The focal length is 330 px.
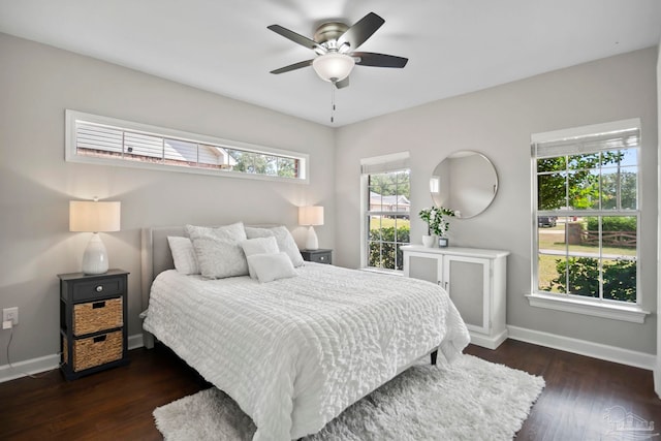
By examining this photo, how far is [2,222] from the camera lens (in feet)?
8.56

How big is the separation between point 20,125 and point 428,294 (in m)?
3.53

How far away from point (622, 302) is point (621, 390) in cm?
94

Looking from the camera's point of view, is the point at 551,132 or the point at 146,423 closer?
the point at 146,423

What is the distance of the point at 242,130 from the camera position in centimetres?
414

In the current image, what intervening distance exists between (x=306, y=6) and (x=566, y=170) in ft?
9.49

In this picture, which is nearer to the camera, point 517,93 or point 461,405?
point 461,405

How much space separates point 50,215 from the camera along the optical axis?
111 inches

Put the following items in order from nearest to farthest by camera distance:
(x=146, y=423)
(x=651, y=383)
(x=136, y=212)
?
(x=146, y=423) → (x=651, y=383) → (x=136, y=212)

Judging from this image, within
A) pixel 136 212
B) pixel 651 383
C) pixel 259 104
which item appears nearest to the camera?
pixel 651 383

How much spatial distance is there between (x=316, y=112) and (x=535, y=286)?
337cm

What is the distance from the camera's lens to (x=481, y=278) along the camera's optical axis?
3.34 meters

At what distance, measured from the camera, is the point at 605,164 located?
3.08 m

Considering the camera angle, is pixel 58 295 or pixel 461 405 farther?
pixel 58 295

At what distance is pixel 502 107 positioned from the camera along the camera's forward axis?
361cm

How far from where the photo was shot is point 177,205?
3.55 meters

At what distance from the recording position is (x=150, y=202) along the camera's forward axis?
11.0 ft

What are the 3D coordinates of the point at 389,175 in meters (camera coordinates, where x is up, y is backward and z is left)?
(0.66, -4.80, -0.86)

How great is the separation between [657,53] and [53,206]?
5.19m

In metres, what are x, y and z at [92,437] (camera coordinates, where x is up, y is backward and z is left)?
(-1.26, -1.93, 1.38)

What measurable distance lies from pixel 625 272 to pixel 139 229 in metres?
4.59

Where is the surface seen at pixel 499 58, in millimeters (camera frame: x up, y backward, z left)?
(1464, -2996, -1524)

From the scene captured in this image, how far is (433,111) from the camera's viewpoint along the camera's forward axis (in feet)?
13.7
